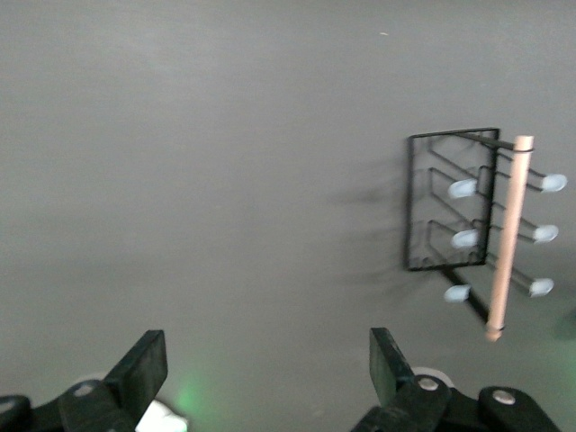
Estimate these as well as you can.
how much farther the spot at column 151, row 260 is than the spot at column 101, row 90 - 8 cm
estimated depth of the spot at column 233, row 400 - 69 cm
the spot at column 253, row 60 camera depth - 50 cm
